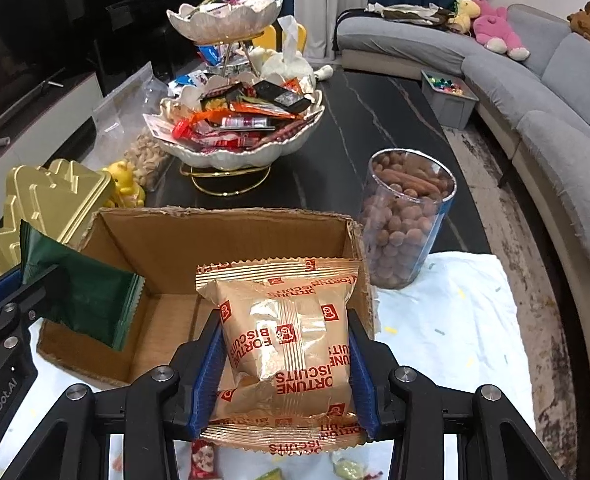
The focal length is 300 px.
| deeper object, the surface at 304,478 vs the surface at 523,232 | The surface at 523,232 |
| deeper object, the surface at 517,288 vs the surface at 259,373 | The surface at 517,288 |
| deeper object, the surface at 187,334 vs the surface at 102,250 | The surface at 187,334 |
